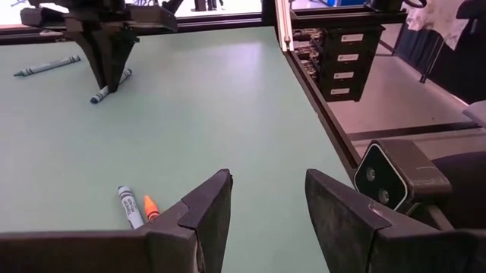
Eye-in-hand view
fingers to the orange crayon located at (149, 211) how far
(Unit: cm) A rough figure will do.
11

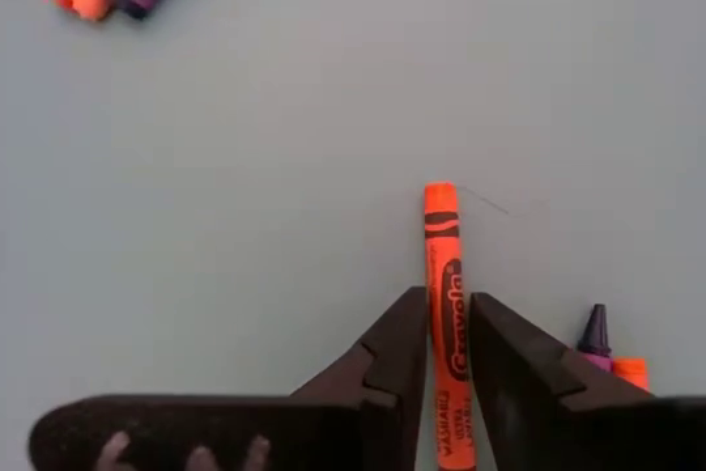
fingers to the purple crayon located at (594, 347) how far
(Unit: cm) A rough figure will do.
4

